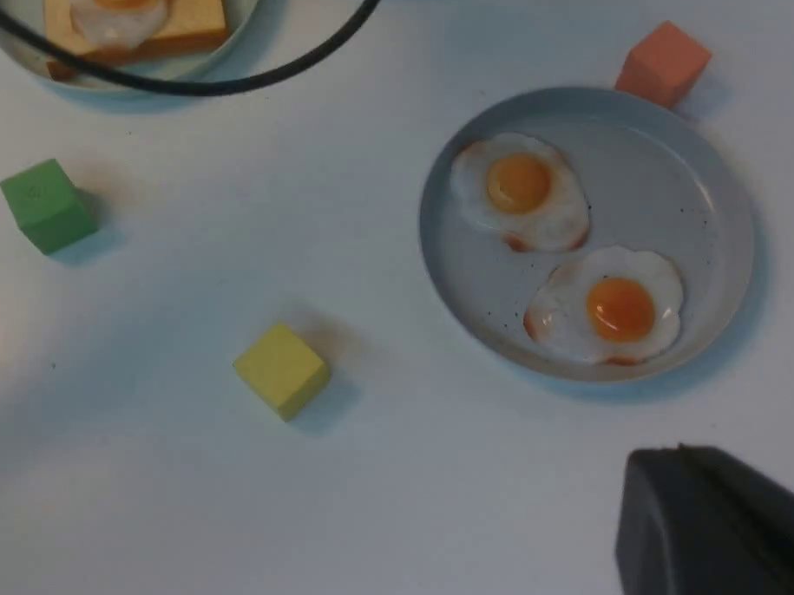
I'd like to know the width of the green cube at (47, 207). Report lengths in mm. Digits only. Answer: 38
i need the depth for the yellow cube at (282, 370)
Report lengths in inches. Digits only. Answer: 15.9
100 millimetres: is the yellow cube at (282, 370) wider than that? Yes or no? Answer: No.
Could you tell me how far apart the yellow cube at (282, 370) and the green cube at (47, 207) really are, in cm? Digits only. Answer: 16.0
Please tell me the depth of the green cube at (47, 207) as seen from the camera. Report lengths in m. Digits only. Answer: 0.432
